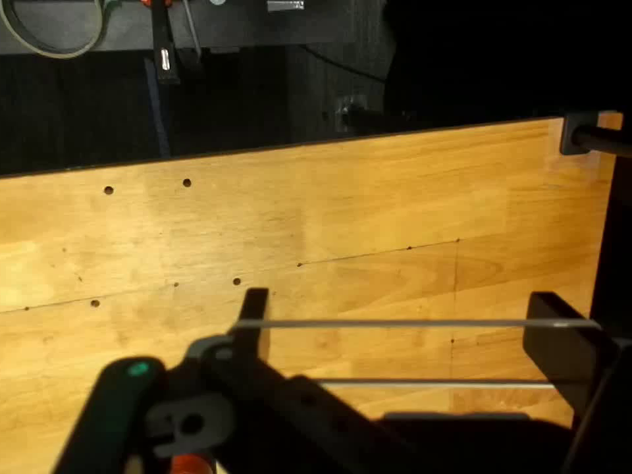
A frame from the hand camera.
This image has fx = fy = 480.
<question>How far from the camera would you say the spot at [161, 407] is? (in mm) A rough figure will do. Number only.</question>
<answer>101</answer>
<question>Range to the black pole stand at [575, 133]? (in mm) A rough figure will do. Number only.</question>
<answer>615</answer>
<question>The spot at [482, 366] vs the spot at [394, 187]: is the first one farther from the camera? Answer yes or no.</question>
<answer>Yes.</answer>
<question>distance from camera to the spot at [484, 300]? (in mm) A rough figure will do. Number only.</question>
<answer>674</answer>
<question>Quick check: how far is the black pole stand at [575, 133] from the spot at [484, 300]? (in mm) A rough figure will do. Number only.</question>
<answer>246</answer>
